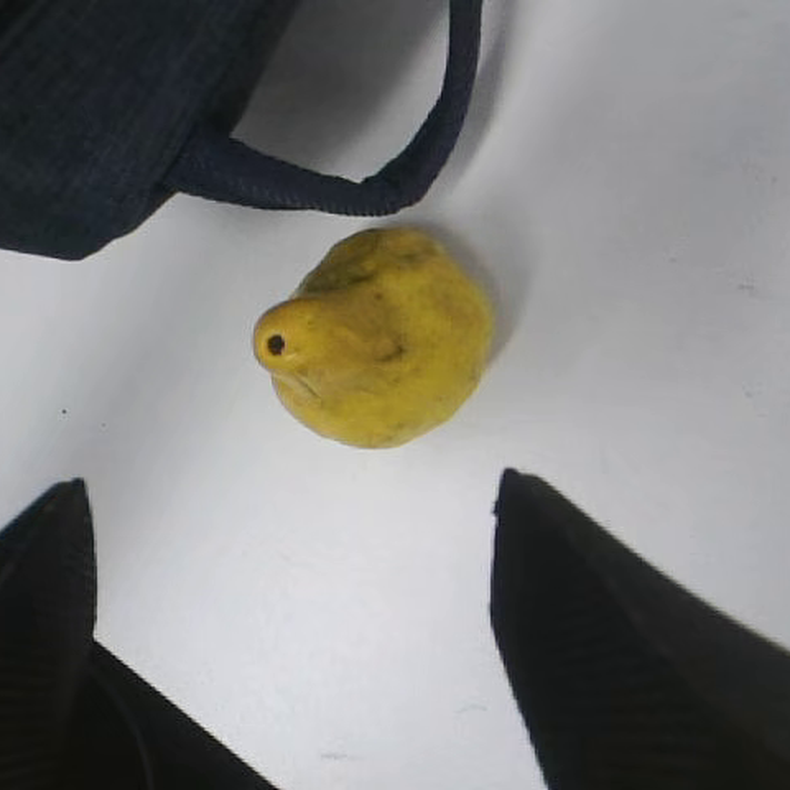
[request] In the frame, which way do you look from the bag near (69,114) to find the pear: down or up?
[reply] down
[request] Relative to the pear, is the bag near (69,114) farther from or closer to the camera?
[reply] closer
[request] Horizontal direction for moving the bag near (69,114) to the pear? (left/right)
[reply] right
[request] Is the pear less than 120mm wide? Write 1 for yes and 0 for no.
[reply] 1
